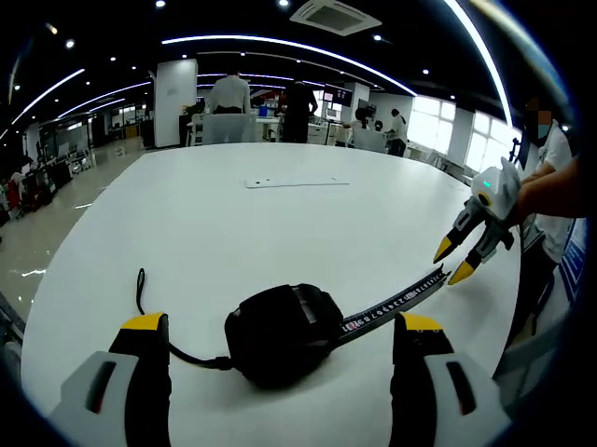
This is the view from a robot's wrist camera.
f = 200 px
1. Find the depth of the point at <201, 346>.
5.7 inches
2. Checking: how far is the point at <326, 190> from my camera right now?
19.3 inches
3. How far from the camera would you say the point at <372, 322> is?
7.1 inches
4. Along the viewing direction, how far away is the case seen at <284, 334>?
3.9 inches
